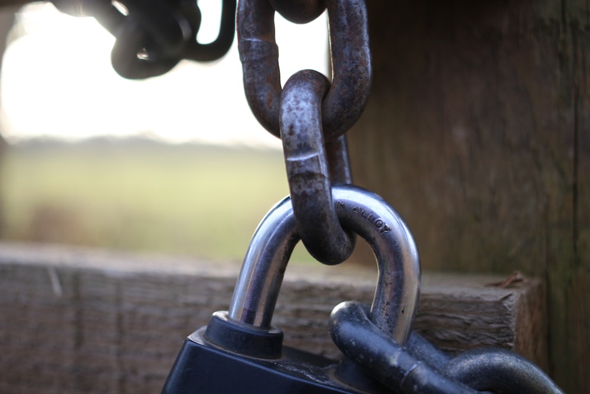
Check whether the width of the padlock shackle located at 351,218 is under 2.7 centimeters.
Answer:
no
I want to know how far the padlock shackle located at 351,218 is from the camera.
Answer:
0.208 meters, roughly.
